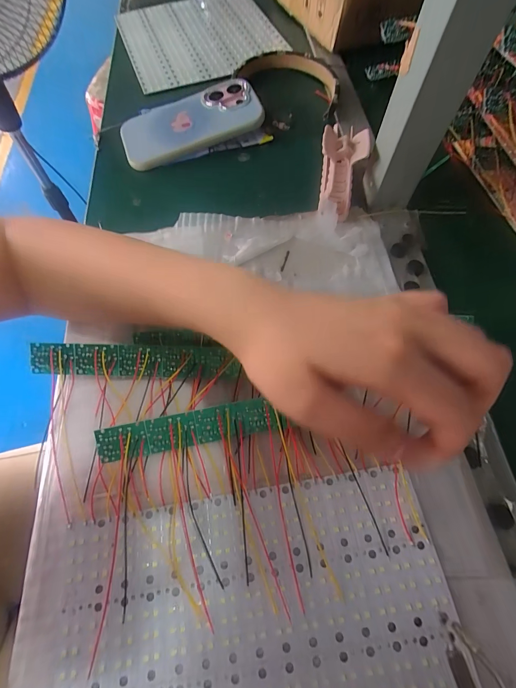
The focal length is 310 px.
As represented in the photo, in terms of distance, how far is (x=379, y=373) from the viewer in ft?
0.44

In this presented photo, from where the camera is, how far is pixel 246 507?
0.711 feet

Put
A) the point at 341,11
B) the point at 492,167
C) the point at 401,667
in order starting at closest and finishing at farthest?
1. the point at 401,667
2. the point at 492,167
3. the point at 341,11

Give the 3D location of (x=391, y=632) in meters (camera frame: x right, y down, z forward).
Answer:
(0.080, 0.173, 0.186)

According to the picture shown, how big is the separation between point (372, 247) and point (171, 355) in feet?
0.69

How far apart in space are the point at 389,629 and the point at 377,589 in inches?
0.78

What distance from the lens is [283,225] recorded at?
32.0 cm

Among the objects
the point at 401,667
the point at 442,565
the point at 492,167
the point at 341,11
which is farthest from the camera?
the point at 341,11

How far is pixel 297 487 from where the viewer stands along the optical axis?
0.22 m

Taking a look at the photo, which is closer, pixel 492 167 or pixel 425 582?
pixel 425 582

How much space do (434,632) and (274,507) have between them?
0.11m

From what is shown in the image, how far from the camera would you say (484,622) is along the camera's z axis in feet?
0.60

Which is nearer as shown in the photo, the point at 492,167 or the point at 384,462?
the point at 384,462

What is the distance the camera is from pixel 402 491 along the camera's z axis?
8.51 inches

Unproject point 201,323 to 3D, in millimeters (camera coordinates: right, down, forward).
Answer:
(-34, -12, 184)

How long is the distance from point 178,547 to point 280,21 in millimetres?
730

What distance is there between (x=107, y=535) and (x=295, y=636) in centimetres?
13.5

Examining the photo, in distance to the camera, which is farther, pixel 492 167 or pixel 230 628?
pixel 492 167

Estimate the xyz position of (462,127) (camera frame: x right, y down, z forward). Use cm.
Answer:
(22.2, -23.5, 33.8)

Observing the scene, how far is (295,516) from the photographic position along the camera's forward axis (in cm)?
21.3

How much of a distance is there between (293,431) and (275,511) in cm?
5.5

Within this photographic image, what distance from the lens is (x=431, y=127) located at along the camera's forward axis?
0.26 metres

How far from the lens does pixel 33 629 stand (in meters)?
0.19
